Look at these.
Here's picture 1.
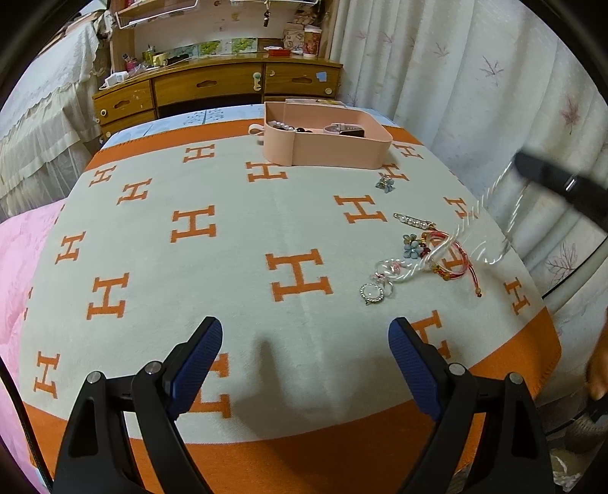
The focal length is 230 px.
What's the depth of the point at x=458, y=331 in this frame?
The camera is separated from the point at x=458, y=331 by 16.7 centimetres.
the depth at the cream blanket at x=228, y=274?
Judging by eye, the cream blanket at x=228, y=274 is 17.9 centimetres from the camera.
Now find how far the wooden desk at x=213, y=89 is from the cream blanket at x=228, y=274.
The distance separating the cream blanket at x=228, y=274 and the wooden desk at x=213, y=89 is roughly 98.8 centimetres.
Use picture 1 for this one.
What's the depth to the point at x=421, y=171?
The scene depth at the point at x=421, y=171 is 32.1 centimetres.
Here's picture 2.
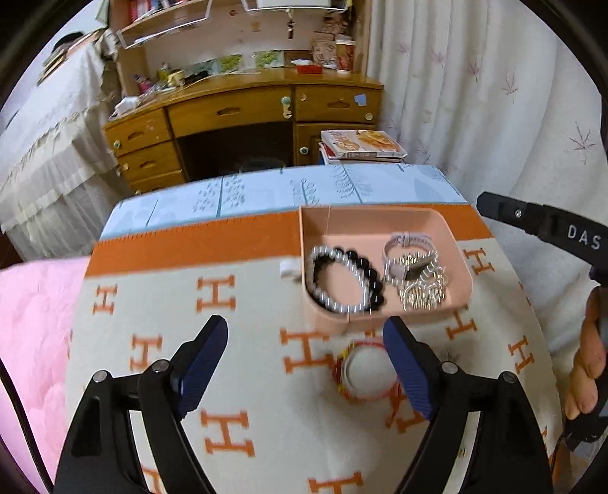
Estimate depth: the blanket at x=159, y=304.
Looking through the camera, the blanket at x=159, y=304 is about 22.9 centimetres away.
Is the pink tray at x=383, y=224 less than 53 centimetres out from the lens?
yes
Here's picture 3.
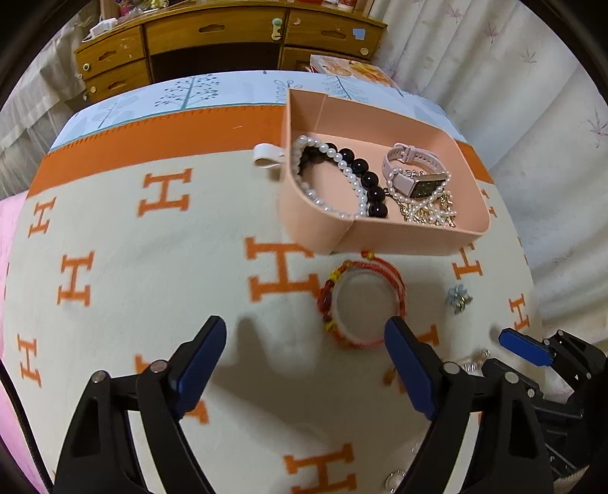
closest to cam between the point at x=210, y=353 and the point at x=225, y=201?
Between the point at x=210, y=353 and the point at x=225, y=201, the one more in the foreground is the point at x=210, y=353.
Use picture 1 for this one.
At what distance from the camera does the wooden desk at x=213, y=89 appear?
The range from the camera to the wooden desk at x=213, y=89 is 75.4 centimetres.
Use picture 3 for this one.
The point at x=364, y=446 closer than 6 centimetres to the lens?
no
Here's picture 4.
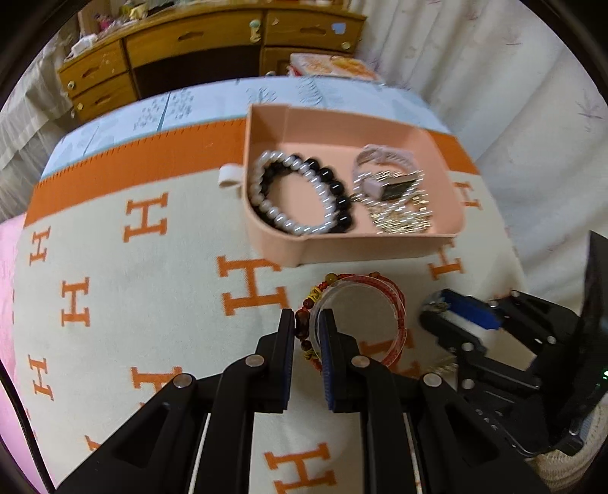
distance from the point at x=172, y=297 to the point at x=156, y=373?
The point at x=172, y=297 and the point at x=156, y=373 are 5.9 centimetres apart.
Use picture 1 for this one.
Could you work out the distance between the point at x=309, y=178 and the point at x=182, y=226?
The real-world distance between the point at x=309, y=178 and the point at x=182, y=226 is approximately 15.3 centimetres.
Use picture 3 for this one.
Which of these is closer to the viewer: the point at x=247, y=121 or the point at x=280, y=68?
Of the point at x=280, y=68 and the point at x=247, y=121, the one nearer the lens is the point at x=247, y=121.
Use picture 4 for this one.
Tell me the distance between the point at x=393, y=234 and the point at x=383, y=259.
Going straight from the point at x=393, y=234 to the point at x=383, y=259 covers 4.7 centimetres.
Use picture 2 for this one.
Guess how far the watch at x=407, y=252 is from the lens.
Along the camera's viewing axis, the watch at x=407, y=252 is 26.9 centimetres out.
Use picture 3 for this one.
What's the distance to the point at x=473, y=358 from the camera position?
The picture puts the point at x=473, y=358 at a depth of 15.1 centimetres.
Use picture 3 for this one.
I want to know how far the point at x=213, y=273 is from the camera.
The camera sees the point at x=213, y=273 at a depth of 14.3 centimetres.
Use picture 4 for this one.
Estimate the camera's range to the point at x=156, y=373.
The scene depth at the point at x=156, y=373 is 12.8 centimetres.
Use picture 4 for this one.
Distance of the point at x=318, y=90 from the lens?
Looking through the camera, the point at x=318, y=90 is about 26.7 centimetres away.
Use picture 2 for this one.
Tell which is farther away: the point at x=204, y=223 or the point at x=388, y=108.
Depth comparison of the point at x=204, y=223 and the point at x=388, y=108: the farther is the point at x=388, y=108.
